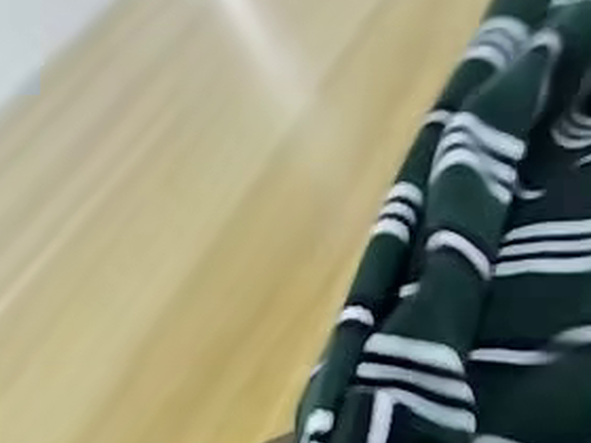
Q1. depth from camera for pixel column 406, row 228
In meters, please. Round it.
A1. ~0.11 meters

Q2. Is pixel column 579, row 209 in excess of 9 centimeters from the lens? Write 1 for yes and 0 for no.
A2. 1

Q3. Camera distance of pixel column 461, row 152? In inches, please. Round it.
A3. ~5 inches

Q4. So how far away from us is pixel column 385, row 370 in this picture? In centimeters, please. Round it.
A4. ~9 centimeters

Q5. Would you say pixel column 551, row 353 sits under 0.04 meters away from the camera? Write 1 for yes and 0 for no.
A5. 0

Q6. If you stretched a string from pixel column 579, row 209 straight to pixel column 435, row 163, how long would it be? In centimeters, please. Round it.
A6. ~3 centimeters

